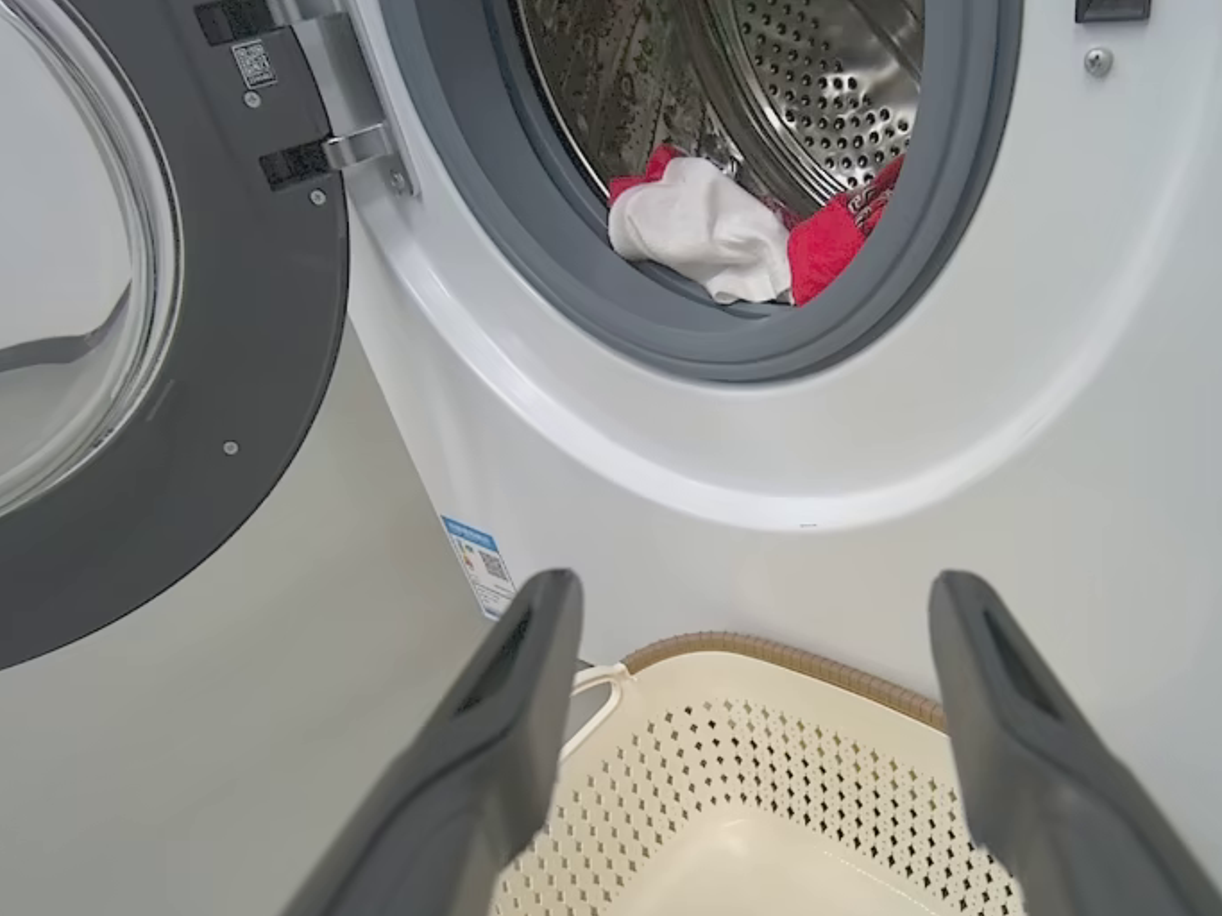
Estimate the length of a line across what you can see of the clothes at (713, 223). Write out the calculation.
Physical size ≈ 6.0 cm
Endpoints: (687, 278), (734, 181)
Size in pixels = √((734 − 687)² + (278 − 181)²) = 108 px
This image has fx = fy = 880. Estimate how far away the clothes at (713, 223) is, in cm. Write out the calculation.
Distance from the camera = focal length × physical size ÷ size in pixels = 880 × 6.0 ÷ 108 = 48.9 cm
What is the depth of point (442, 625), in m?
0.84
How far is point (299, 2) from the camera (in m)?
0.46
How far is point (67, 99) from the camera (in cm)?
39.8
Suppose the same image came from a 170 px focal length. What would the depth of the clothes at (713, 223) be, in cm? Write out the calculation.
Distance from the camera = focal length × physical size ÷ size in pixels = 170 × 6.0 ÷ 108 = 9.4 cm
